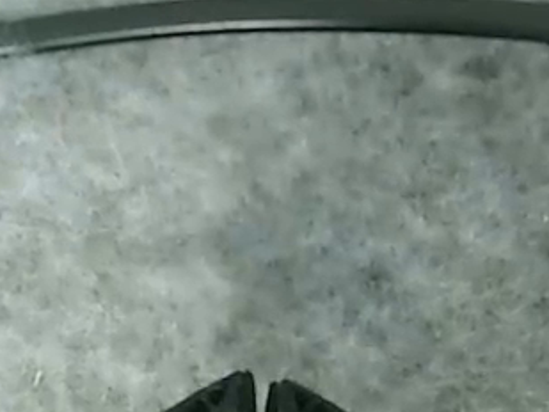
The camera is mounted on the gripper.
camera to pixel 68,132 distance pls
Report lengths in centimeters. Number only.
13

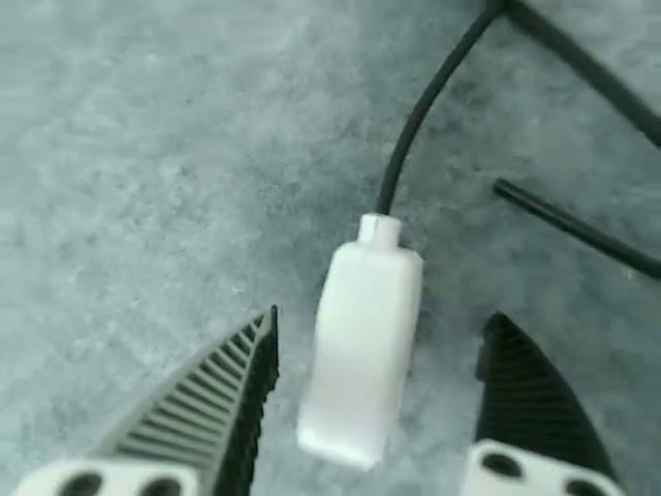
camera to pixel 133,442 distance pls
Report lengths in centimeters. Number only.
8

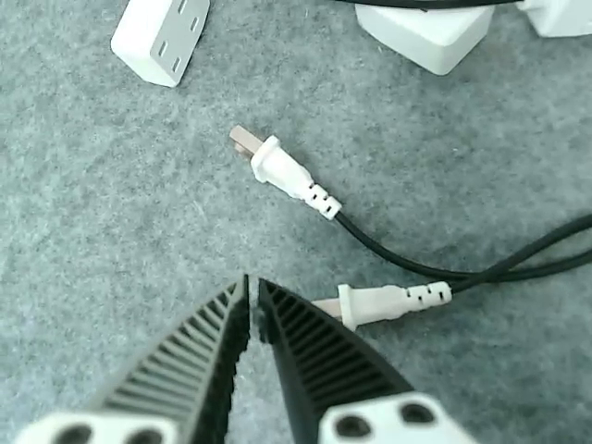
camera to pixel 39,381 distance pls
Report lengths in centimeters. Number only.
16

